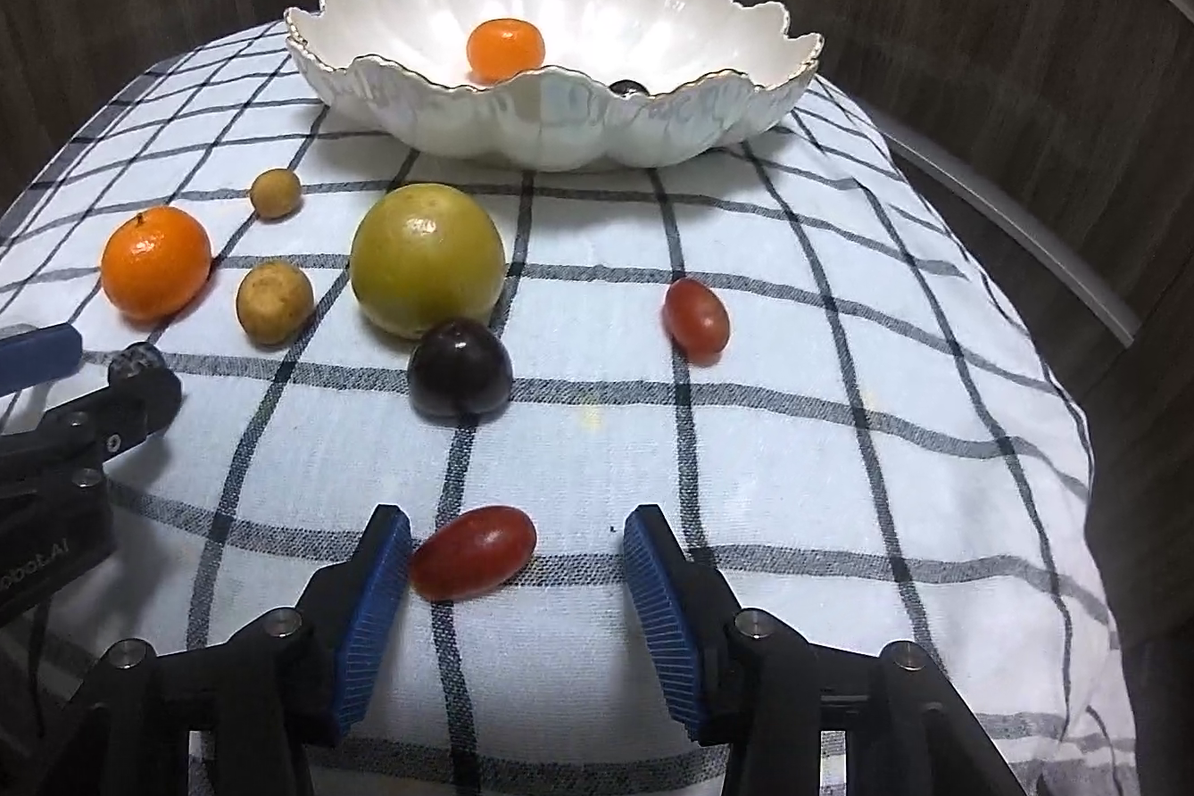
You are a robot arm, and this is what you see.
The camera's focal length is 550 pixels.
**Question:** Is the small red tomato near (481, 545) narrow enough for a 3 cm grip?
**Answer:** Yes

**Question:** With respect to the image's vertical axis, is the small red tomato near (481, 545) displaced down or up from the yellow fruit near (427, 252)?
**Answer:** down

